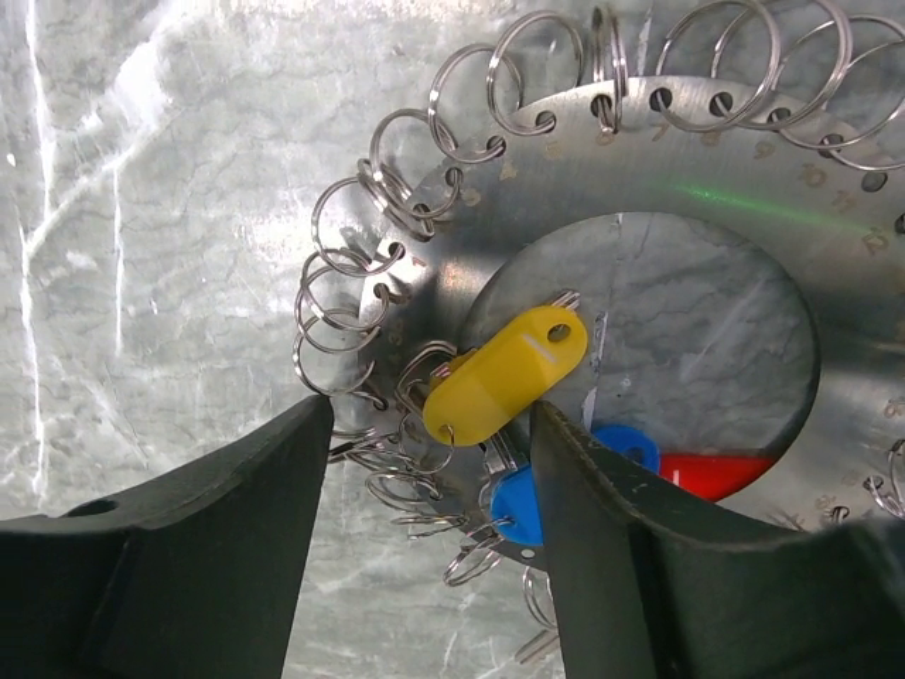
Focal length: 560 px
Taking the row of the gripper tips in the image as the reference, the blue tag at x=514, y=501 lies below it.
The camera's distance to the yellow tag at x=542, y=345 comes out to 0.133 m.
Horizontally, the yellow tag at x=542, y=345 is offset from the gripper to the right.
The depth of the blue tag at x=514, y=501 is 0.157 m.
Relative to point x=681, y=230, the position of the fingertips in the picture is lower.
